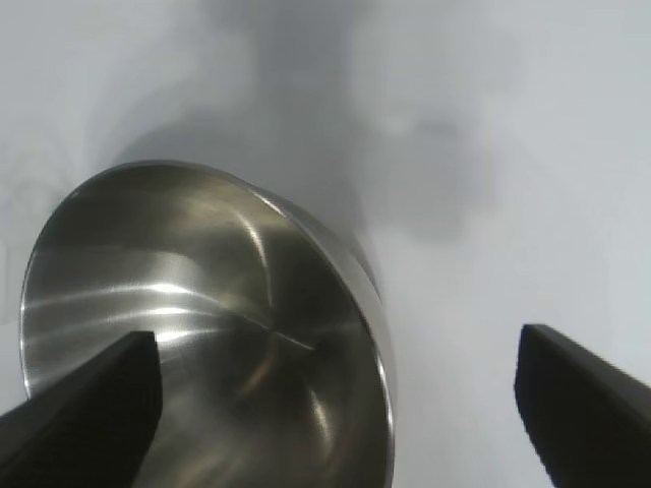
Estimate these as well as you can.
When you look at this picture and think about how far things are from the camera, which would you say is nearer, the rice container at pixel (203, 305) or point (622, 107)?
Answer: Looks like point (622, 107).
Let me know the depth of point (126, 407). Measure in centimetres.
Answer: Somewhere near 10.3 centimetres.
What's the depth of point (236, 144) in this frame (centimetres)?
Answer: It's 29.8 centimetres away.
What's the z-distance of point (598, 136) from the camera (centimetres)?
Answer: It's 23.3 centimetres away.
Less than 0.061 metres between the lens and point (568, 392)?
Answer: no
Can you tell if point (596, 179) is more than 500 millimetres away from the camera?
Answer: no
